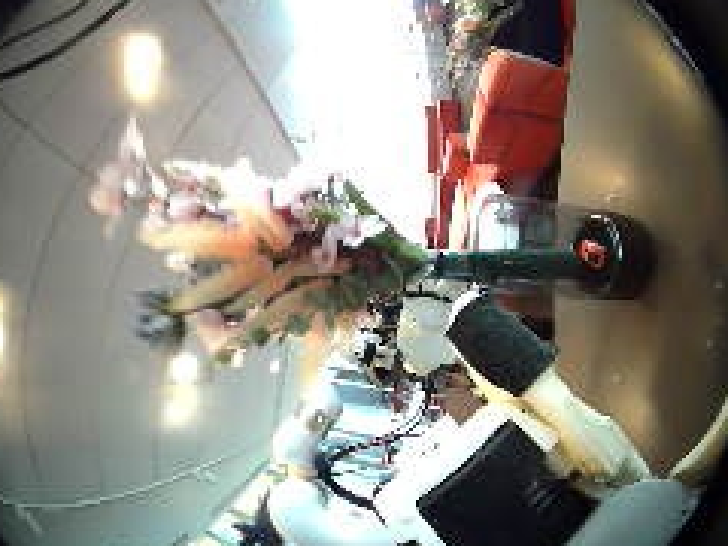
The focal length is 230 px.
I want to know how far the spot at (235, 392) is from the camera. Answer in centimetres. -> About 218.8 centimetres.
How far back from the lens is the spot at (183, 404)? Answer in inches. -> 57.9 inches, roughly.
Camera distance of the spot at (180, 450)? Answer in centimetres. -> I'd say 129.9 centimetres.
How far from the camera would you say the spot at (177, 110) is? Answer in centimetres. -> That's 154.7 centimetres.
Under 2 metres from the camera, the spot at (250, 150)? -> Nope.
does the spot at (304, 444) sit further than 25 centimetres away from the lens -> Yep.
